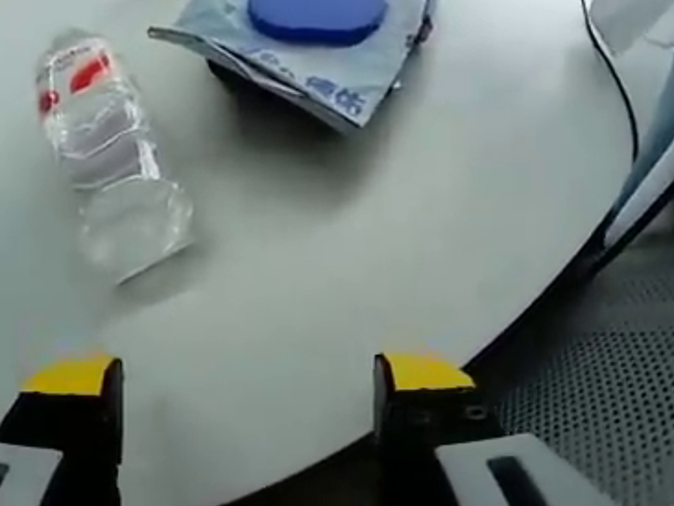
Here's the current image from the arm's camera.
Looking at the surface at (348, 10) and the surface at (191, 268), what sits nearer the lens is the surface at (191, 268).
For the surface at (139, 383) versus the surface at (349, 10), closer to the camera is the surface at (139, 383).
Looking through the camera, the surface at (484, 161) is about 19.7 cm away.
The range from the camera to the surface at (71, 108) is 12.8 cm.
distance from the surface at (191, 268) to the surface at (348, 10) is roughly 16.2 cm
